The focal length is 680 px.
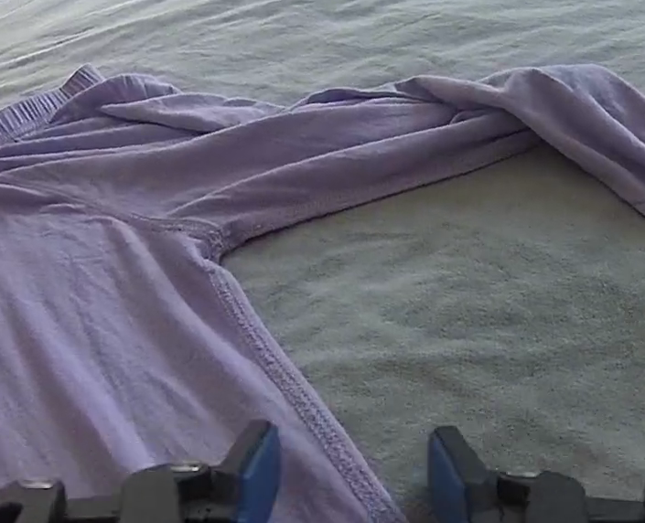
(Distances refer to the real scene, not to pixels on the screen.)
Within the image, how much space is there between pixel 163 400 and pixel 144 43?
37.6 centimetres

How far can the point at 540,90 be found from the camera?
0.253 m

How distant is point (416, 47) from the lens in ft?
1.235

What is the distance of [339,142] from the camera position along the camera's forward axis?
11.25 inches

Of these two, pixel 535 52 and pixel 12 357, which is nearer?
pixel 12 357

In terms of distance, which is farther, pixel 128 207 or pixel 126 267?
pixel 128 207

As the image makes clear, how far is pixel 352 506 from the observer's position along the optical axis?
0.524 feet

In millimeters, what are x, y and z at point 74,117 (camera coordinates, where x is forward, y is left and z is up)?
(394, 153, 89)

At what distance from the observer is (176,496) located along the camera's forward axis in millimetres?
87

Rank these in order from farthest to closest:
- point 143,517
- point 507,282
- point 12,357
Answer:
point 12,357 → point 507,282 → point 143,517

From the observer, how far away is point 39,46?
1.973ft

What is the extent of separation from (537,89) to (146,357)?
7.01 inches

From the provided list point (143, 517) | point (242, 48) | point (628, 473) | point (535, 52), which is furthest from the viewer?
point (242, 48)

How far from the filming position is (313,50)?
0.410m

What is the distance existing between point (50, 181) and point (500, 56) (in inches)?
9.67

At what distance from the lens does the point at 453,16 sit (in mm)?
401

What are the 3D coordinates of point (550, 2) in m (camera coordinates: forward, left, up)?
(0.400, -0.145, 0.168)

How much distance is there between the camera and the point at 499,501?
0.093 m

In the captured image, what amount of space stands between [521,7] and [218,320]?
11.72 inches

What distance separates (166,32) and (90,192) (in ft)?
0.801

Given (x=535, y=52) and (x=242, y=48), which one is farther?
(x=242, y=48)

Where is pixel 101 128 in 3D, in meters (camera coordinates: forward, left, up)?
(0.378, 0.129, 0.078)

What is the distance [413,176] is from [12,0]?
0.812 meters
